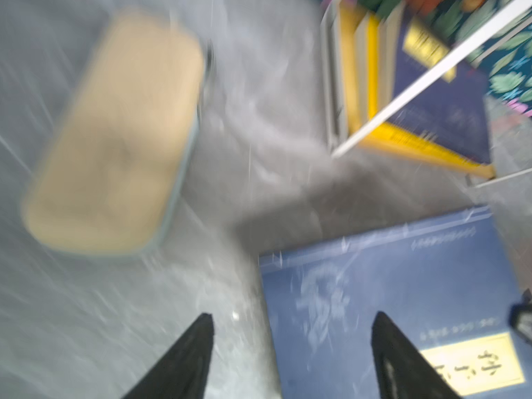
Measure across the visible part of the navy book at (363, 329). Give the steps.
Physical span ≈ 18.6 cm
Edge pixels: (274, 346), (520, 301)
Span in pixels = sqrt((520 - 274)^2 + (346 - 301)^2) = 250 px
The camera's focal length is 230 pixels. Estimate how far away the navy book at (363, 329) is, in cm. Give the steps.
Distance = focal length * physical span / span in pixels = 230 * 18.6 / 250 = 17.1 cm
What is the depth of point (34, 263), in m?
0.156
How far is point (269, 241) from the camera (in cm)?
22.7
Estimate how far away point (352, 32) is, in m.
0.307
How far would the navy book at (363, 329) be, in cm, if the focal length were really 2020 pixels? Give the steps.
Distance = focal length * physical span / span in pixels = 2020 * 18.6 / 250 = 150.3 cm
